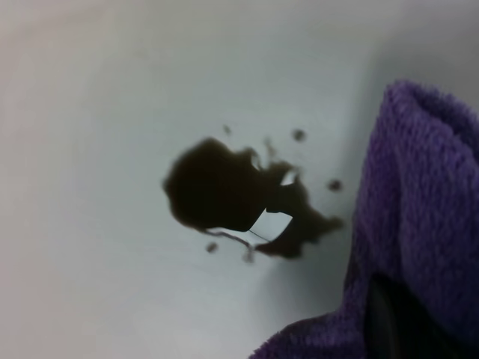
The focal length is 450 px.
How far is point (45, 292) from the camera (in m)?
0.200
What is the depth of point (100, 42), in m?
0.172
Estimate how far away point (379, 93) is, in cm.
15.8
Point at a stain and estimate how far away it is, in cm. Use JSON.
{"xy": [213, 186], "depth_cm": 17.5}
